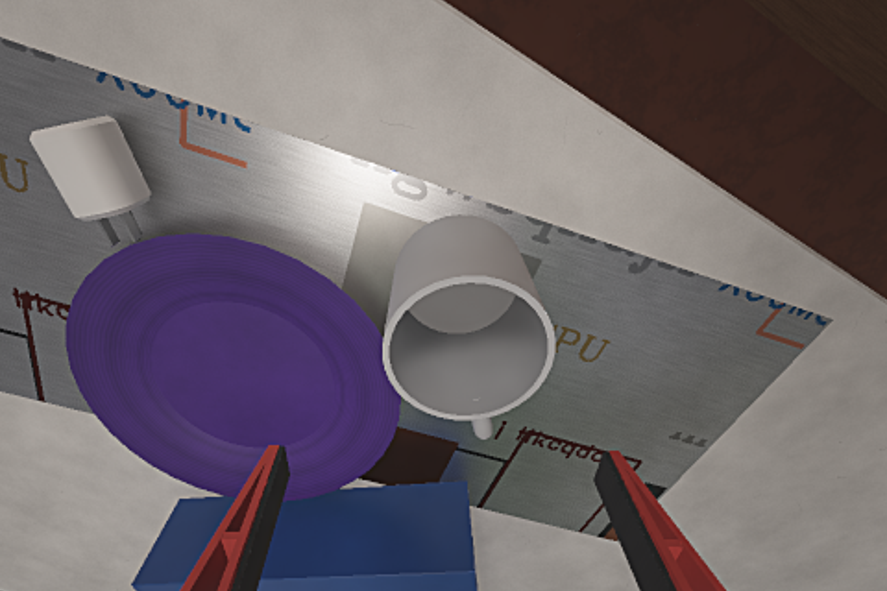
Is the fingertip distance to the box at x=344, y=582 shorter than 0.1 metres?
No
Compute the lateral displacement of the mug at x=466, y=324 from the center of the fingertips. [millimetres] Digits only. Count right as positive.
+25
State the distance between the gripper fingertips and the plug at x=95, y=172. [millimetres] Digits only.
208
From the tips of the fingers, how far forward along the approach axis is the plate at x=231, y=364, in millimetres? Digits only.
164
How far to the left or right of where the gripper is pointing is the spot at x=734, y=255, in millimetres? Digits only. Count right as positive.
+169
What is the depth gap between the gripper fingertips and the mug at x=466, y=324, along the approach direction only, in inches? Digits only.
6.2
